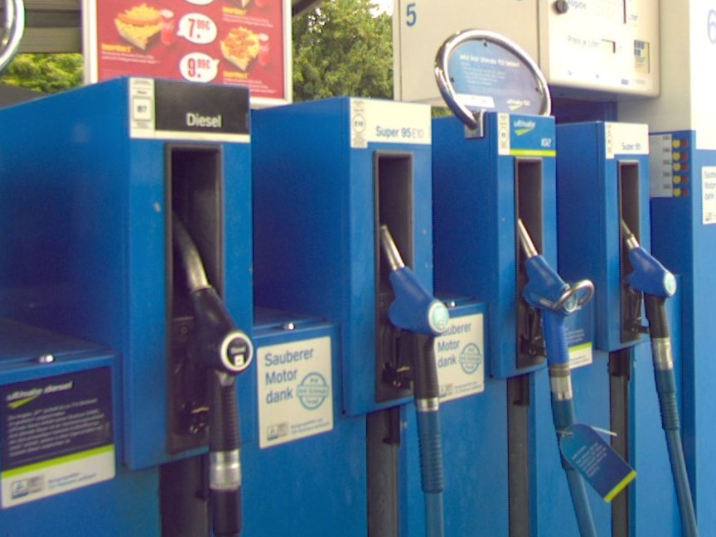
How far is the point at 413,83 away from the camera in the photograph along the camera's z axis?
5.00 ft

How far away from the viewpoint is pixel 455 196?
5.60 feet

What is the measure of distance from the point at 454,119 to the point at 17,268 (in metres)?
1.35

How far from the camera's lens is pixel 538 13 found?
1.83m

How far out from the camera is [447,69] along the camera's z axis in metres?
1.93

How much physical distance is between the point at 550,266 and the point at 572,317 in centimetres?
747

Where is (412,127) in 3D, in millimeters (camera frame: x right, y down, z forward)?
(121, -299, 1793)

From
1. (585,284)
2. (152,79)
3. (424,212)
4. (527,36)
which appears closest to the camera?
(152,79)

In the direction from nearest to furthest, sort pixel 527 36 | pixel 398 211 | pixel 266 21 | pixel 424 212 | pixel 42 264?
1. pixel 266 21
2. pixel 527 36
3. pixel 398 211
4. pixel 424 212
5. pixel 42 264

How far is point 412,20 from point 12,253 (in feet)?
4.17

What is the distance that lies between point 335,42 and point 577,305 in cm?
1053

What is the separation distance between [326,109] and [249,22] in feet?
0.86

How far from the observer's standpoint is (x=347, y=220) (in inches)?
78.3

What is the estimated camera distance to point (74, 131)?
2522 cm

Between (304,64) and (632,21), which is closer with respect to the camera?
(304,64)

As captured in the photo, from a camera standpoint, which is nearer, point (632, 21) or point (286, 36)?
point (286, 36)

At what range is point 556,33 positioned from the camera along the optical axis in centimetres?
195

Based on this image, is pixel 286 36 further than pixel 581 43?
No

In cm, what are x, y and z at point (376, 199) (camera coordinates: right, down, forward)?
(4, -15, 190)

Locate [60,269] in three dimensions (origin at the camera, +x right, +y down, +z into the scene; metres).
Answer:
(-0.87, 0.00, 2.41)

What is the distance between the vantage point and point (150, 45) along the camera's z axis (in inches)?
53.8

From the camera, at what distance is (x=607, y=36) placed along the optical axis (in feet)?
5.71

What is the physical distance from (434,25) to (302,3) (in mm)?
626
